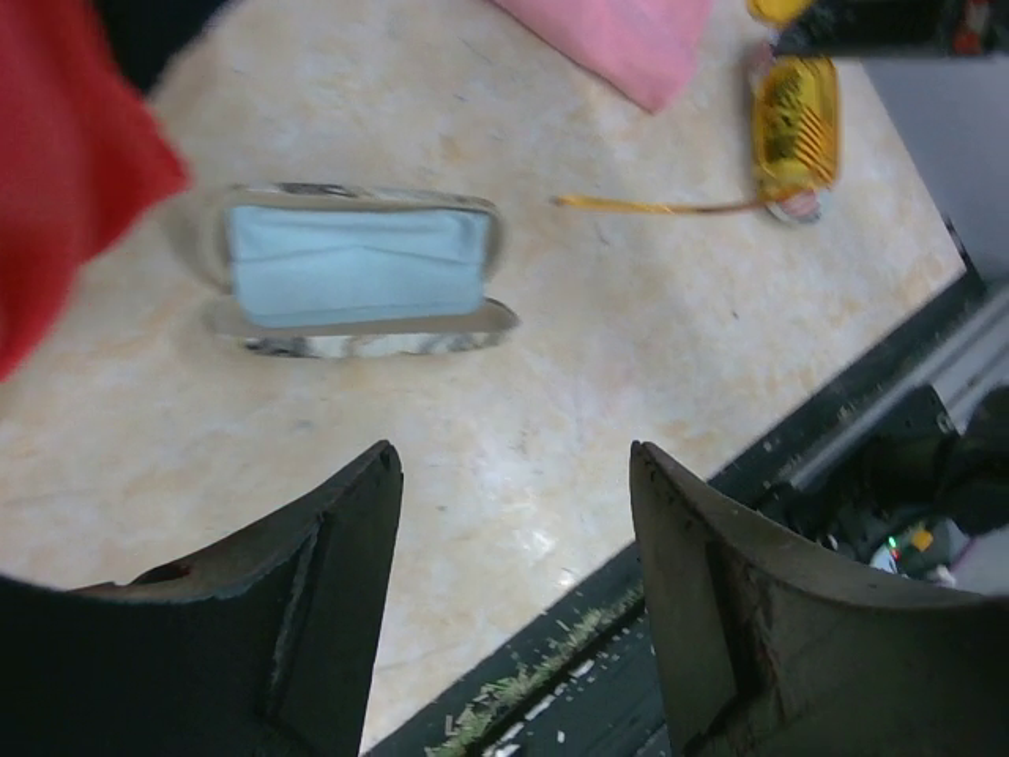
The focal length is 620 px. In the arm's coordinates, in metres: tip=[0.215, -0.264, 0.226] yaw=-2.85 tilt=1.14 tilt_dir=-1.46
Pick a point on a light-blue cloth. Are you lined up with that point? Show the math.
Light-blue cloth: pixel (306, 267)
Going straight down, the gripper lands at: (378, 495)
Offset right in the picture ≈ -0.049 m
Offset up in the picture ≈ 0.118 m
Picture right, in the arm's axes = (cos(yaw), sin(yaw)) = (cos(-2.85), sin(-2.85)) = (-0.958, -0.287)
Picture up, in the arm's axes = (-sin(yaw), cos(yaw)) = (0.287, -0.958)
Move = offset right · picture right + offset up · picture up = -0.049 · (-0.958, -0.287) + 0.118 · (0.287, -0.958) = (0.081, -0.099) m
Goal = tip + move = (0.215, -0.264) + (0.081, -0.099) = (0.296, -0.363) m
Distance to move = √(0.081² + (-0.099)²) = 0.128 m
Lined up (within 0.02 m)? 0.128 ≥ 0.02, so no
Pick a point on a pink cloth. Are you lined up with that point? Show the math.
Pink cloth: pixel (639, 43)
Going straight down, the gripper lands at: (378, 495)
Offset right in the picture ≈ 0.156 m
Offset up in the picture ≈ 0.312 m
Picture right, in the arm's axes = (cos(yaw), sin(yaw)) = (cos(-2.85), sin(-2.85)) = (-0.958, -0.287)
Picture up, in the arm's axes = (-sin(yaw), cos(yaw)) = (0.287, -0.958)
Move = offset right · picture right + offset up · picture up = 0.156 · (-0.958, -0.287) + 0.312 · (0.287, -0.958) = (-0.060, -0.344) m
Goal = tip + move = (0.215, -0.264) + (-0.060, -0.344) = (0.155, -0.608) m
Distance to move = √((-0.060)² + (-0.344)²) = 0.349 m
Lined up (within 0.02 m)? 0.349 ≥ 0.02, so no
